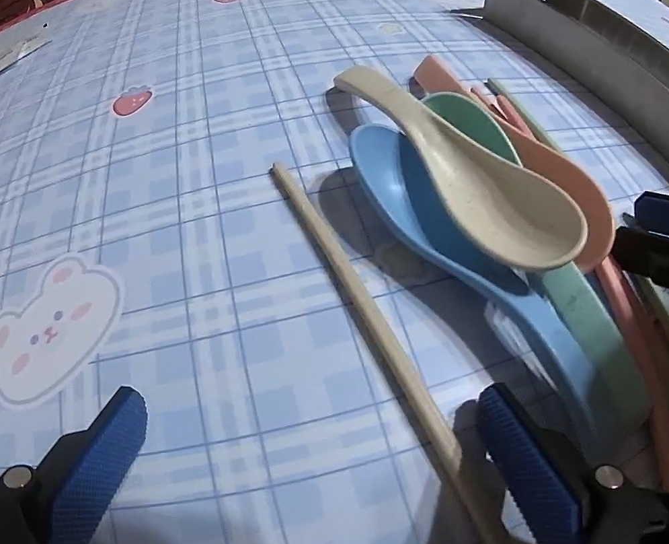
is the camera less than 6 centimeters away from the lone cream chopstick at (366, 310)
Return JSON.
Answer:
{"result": false}
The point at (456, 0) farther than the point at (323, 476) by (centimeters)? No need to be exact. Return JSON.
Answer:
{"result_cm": 18}
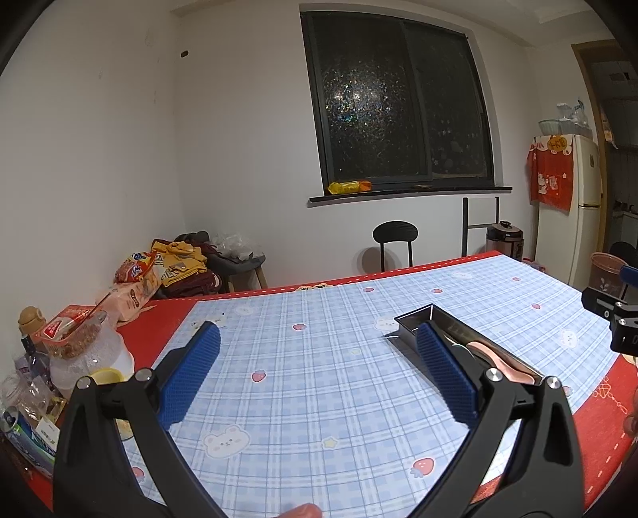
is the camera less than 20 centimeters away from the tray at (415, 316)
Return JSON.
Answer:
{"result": false}
